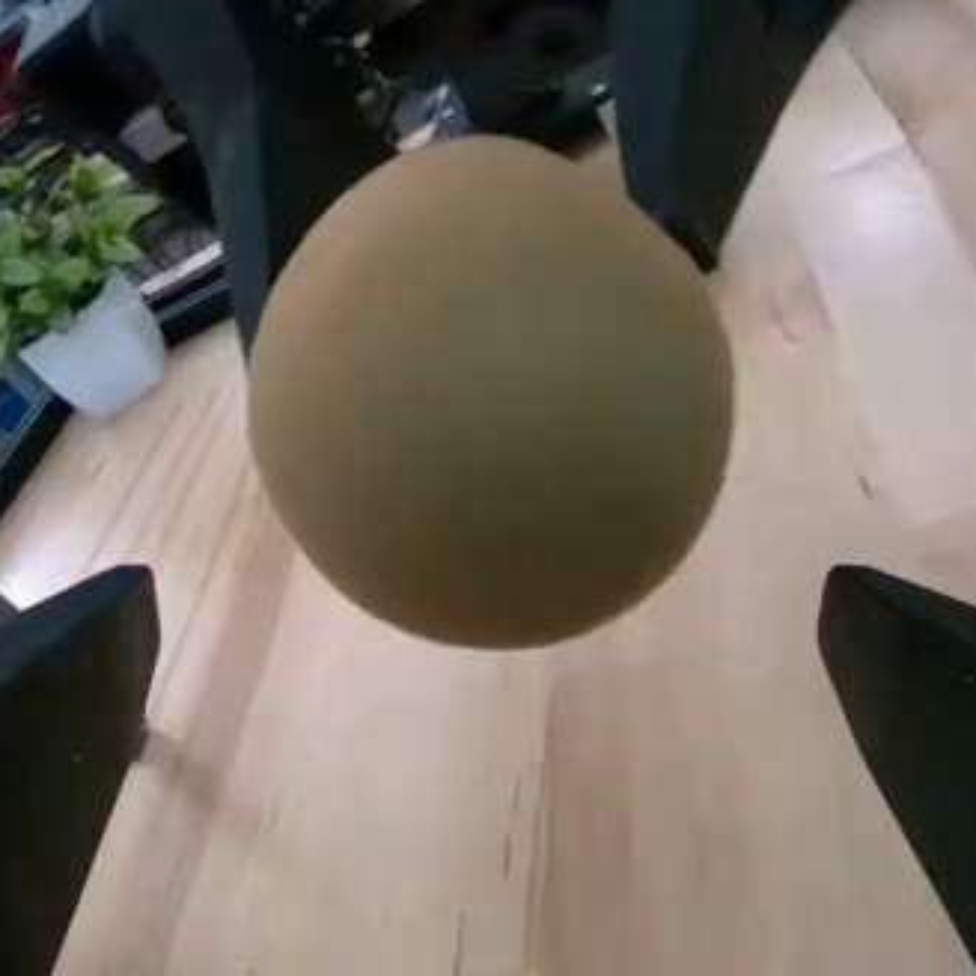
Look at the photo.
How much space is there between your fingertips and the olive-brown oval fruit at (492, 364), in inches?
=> 1.5 in
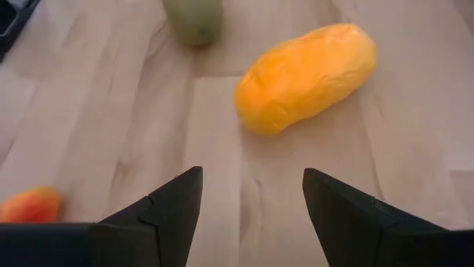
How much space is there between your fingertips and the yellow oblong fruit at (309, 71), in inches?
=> 2.9 in
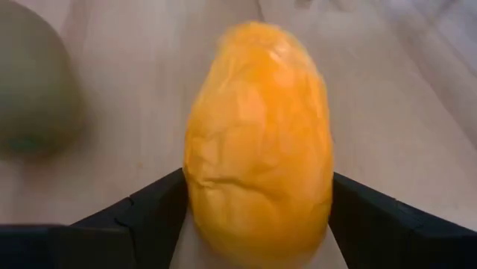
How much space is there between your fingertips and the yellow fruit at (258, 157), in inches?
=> 1.2 in
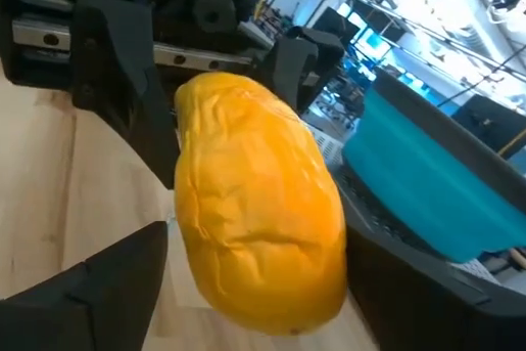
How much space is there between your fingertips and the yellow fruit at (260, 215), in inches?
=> 1.1 in
